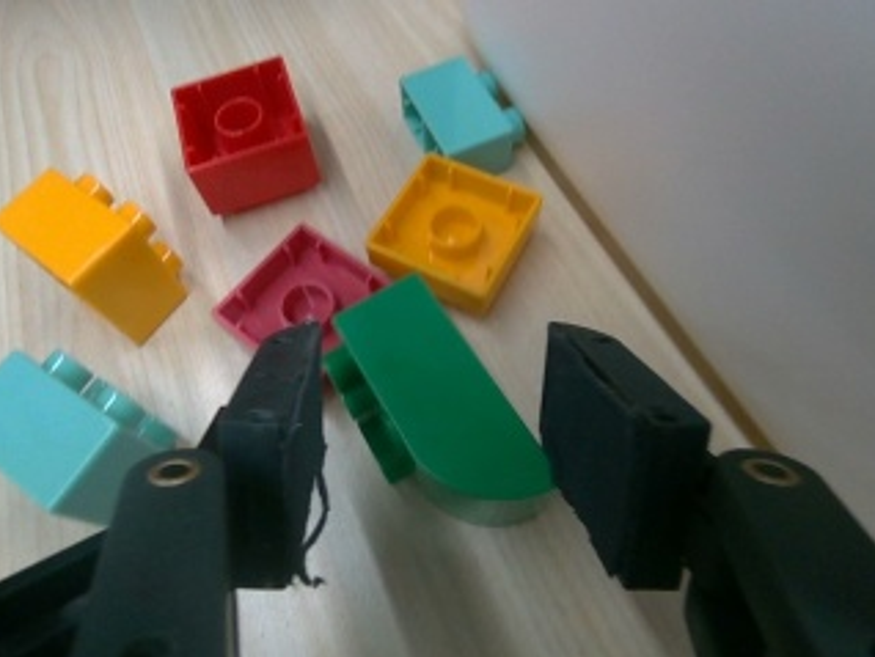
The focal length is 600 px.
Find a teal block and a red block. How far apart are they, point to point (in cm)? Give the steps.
Teal block: pixel (48, 421), depth ≈ 11.1 cm
Red block: pixel (251, 163), depth ≈ 15.0 cm
Offset in the image plane ≈ 6.6 cm
Depth offset = 15.0 - 11.1 = 3.9 cm
Straight-line distance = √(offset in the image plane² + depth offset²) = √(6.6² + 3.9²) = 7.7 cm
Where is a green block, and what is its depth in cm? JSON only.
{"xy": [400, 399], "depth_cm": 9.7}
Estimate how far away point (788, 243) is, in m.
0.091
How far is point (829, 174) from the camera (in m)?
0.079
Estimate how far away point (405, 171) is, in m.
0.168
